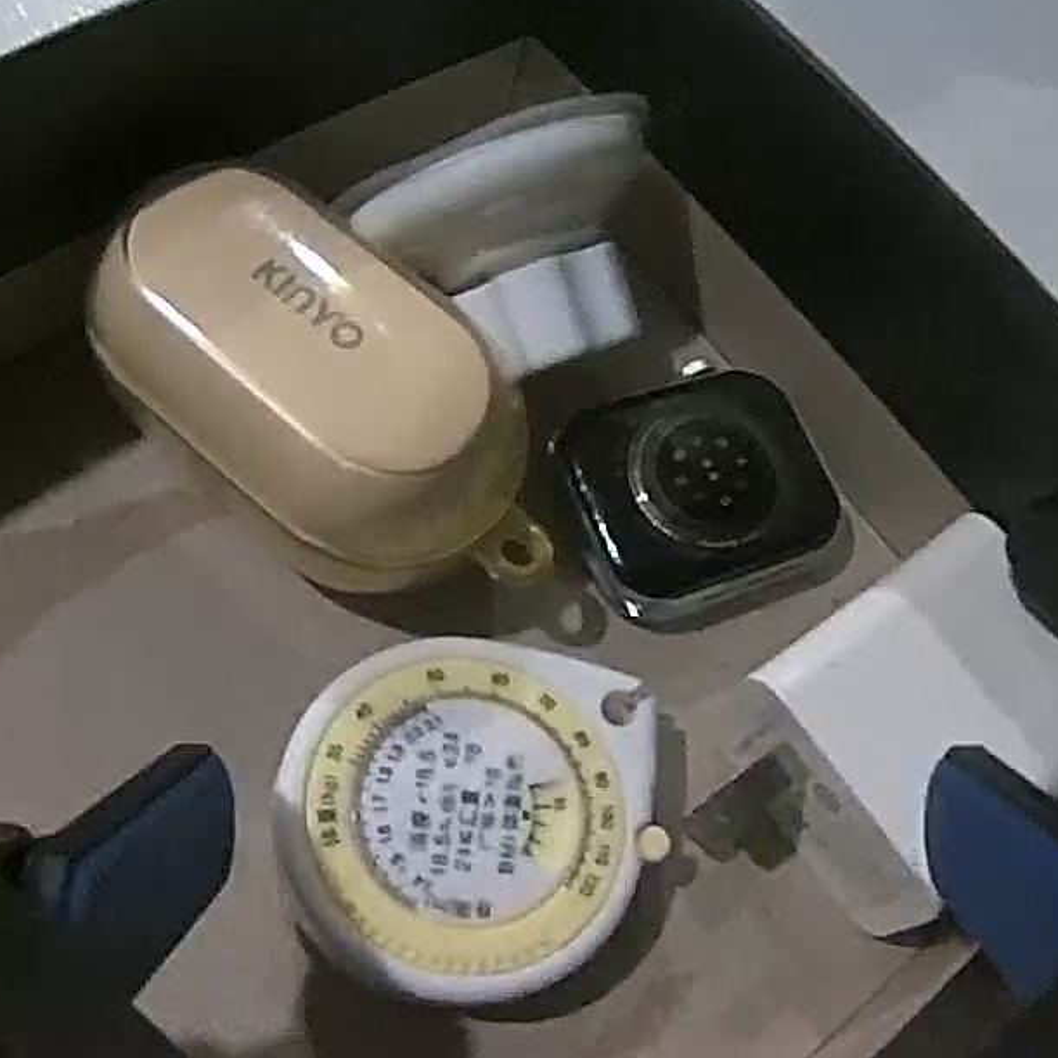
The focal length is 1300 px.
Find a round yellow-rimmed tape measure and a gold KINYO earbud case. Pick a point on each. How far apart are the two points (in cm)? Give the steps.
Round yellow-rimmed tape measure: pixel (468, 816), depth ≈ 17.2 cm
Gold KINYO earbud case: pixel (303, 383), depth ≈ 17.4 cm
Difference in the image plane ≈ 6.3 cm
Depth difference = 17.4 − 17.2 = 0.2 cm
Total distance = √(difference in the image plane² + depth difference²) = √(6.3² + 0.2²) = 6.3 cm
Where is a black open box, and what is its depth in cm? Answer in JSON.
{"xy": [63, 122], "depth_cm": 17.1}
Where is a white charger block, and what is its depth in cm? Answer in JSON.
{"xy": [928, 695], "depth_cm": 18.3}
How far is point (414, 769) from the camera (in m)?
0.173
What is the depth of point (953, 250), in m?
0.182
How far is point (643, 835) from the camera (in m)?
0.179
